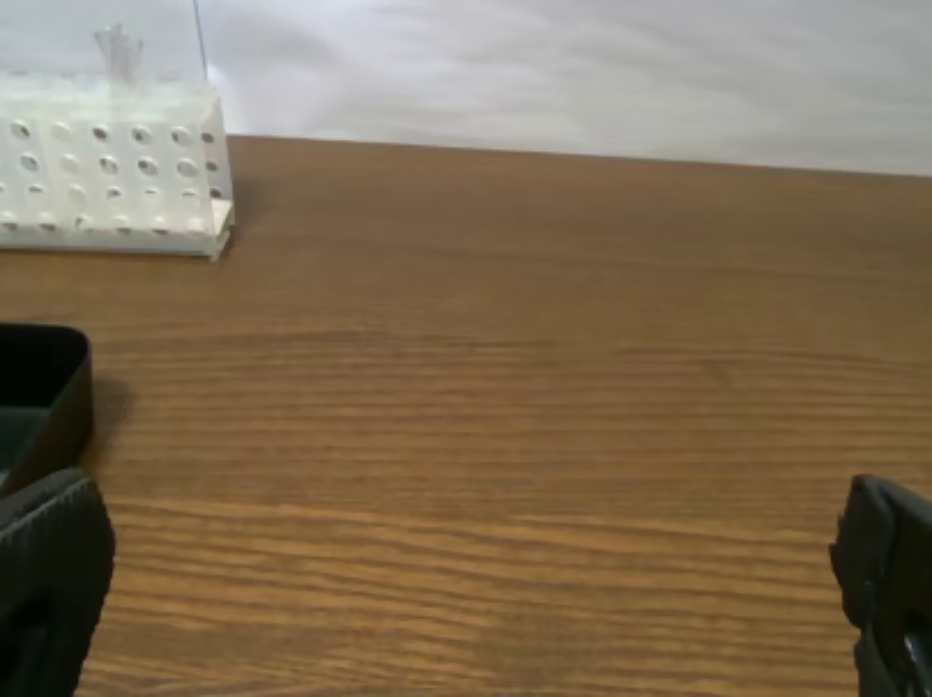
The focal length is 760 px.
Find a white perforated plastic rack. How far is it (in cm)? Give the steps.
Pixel: (42, 159)
Endpoints: (48, 247), (52, 77)
Size in pixels = √((52 - 48)² + (247 - 77)²) = 170 px
True size ≈ 10.2 cm
Depth = focal length × true size / size in pixels = 760 × 10.2 / 170 = 45.6 cm
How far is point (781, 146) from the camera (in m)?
0.63
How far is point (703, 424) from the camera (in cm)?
36.6
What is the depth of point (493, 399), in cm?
37.1
